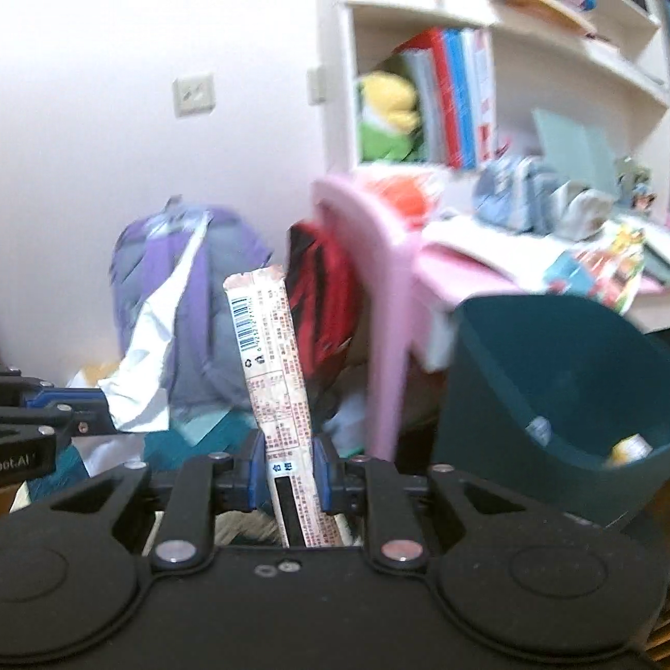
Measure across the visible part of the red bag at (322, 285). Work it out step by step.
Actual size ≈ 30.4 cm
Edge pixels: (311, 221), (339, 372)
Size in the image = √((339 − 311)² + (372 − 221)²) = 154 px
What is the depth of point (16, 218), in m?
0.762
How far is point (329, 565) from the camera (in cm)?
5.4
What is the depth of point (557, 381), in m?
0.378
